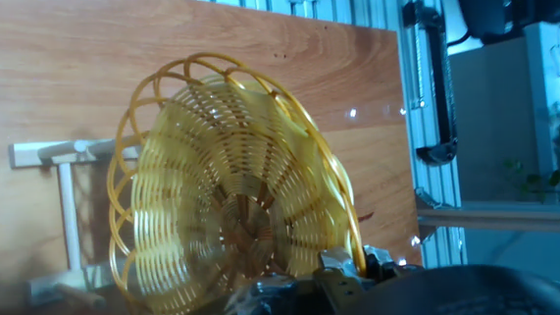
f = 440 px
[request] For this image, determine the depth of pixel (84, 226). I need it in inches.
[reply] It's roughly 16.2 inches from the lens.
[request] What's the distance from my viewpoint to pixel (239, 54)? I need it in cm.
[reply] 54.9 centimetres or so.
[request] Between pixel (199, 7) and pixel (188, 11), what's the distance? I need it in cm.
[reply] Roughly 1.6 centimetres.
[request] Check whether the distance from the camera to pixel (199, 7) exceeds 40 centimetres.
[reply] yes
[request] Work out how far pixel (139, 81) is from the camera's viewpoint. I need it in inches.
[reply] Around 18.0 inches.
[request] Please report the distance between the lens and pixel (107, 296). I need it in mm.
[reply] Maybe 420 millimetres.
